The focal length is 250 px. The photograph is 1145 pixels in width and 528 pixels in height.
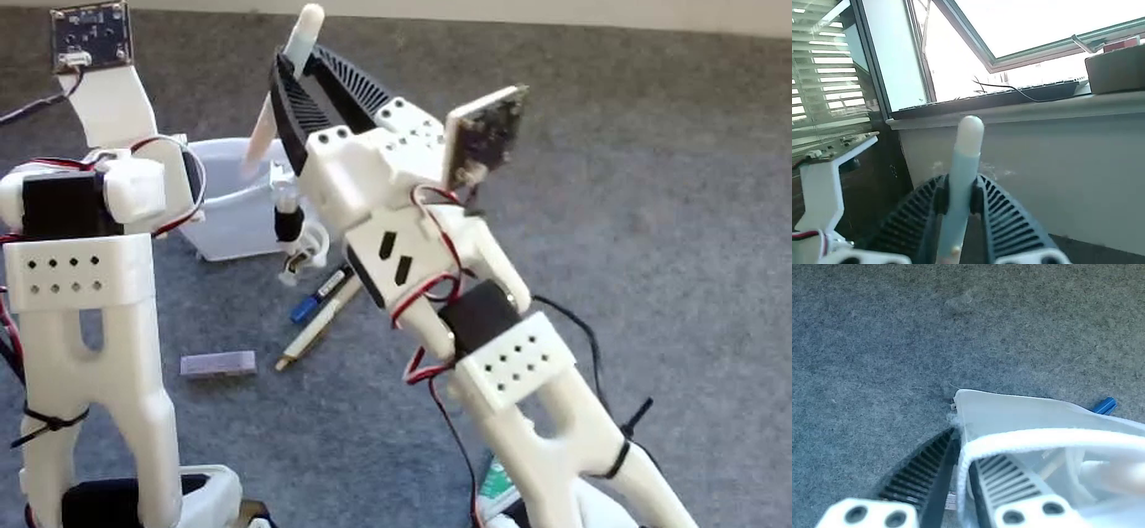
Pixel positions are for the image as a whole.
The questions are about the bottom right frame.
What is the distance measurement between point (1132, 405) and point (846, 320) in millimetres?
346

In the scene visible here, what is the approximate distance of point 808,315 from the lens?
0.287 meters

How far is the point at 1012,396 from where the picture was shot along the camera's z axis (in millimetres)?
288

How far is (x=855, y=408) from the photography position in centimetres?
27.9

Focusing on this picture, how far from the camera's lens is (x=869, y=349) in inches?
11.27

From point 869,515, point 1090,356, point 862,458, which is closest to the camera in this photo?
point 869,515

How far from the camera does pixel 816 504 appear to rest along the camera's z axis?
26.5cm

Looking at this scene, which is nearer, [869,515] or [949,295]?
[869,515]

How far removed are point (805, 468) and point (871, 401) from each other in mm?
98

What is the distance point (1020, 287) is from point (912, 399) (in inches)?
7.39

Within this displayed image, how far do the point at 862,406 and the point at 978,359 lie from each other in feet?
0.464

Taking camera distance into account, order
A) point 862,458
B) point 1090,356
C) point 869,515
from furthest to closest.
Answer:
point 1090,356 → point 862,458 → point 869,515

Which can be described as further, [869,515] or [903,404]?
[903,404]

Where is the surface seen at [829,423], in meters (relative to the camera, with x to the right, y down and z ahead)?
(-0.152, 0.030, 0.275)

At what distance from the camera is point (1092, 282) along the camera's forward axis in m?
0.309

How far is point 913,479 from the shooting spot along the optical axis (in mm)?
92

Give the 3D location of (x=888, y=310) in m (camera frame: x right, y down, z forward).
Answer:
(-0.093, -0.100, 0.292)

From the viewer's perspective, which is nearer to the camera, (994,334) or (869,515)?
(869,515)

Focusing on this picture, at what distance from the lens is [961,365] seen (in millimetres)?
289

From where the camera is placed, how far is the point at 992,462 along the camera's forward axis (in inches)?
4.04

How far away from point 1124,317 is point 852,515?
35.0 centimetres

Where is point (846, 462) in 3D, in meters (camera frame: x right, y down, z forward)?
(-0.132, 0.072, 0.272)

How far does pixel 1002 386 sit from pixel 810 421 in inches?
8.57
